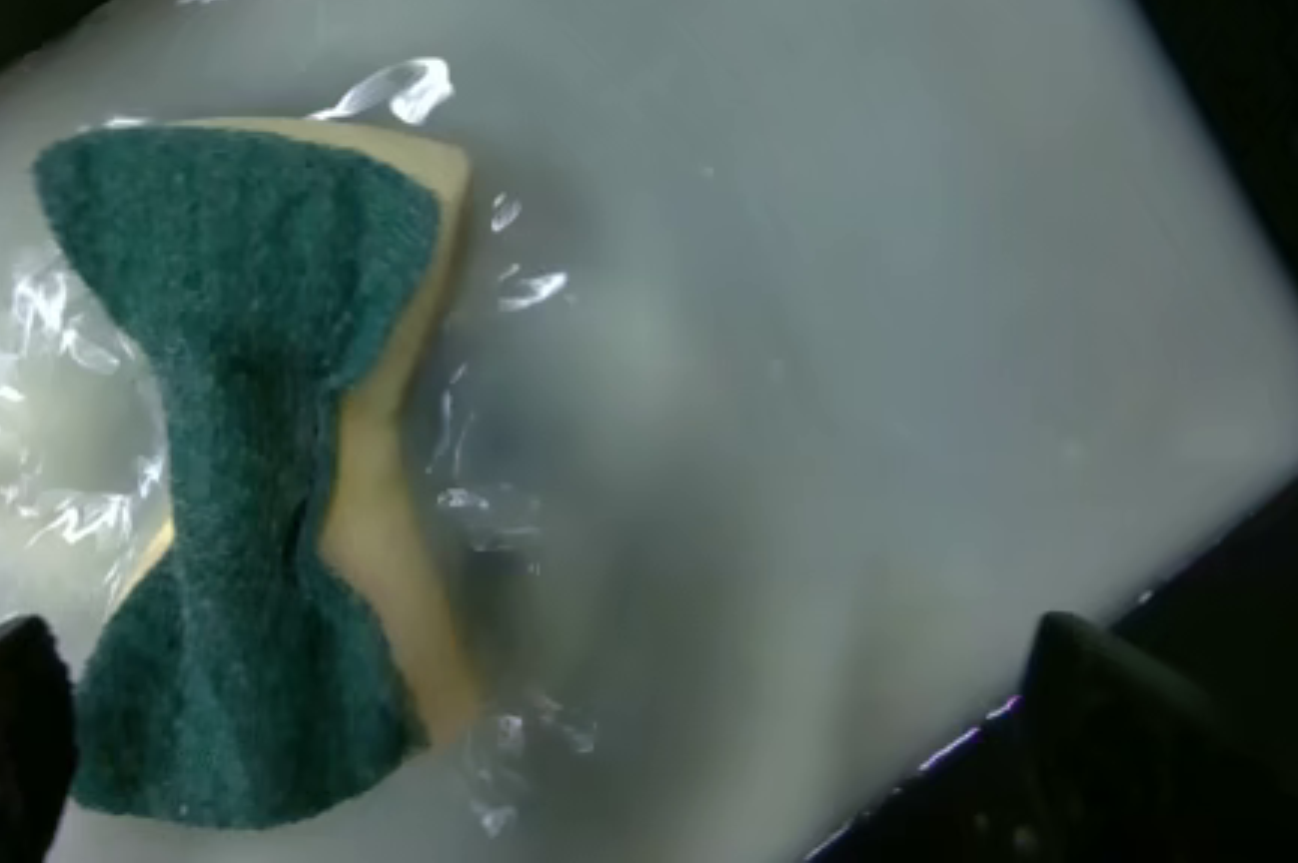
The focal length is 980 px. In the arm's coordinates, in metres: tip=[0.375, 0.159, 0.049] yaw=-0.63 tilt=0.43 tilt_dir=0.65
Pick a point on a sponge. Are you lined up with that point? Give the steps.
Sponge: pixel (256, 235)
Going straight down, the gripper lands at: (490, 527)
Offset right in the picture ≈ -0.031 m
Offset up in the picture ≈ 0.043 m
Picture right, in the arm's axes = (cos(yaw), sin(yaw)) = (cos(-0.63), sin(-0.63)) = (0.808, -0.589)
Picture up, in the arm's axes = (-sin(yaw), cos(yaw)) = (0.589, 0.808)
Move = offset right × picture right + offset up × picture up = -0.031 × (0.808, -0.589) + 0.043 × (0.589, 0.808) = (0.000, 0.053) m
Target = tip + move = (0.375, 0.159) + (0.000, 0.053) = (0.375, 0.212) m
Length of the move = √(0.000² + 0.053²) = 0.053 m
Lined up (within 0.02 m)? 0.053 ≥ 0.02, so no
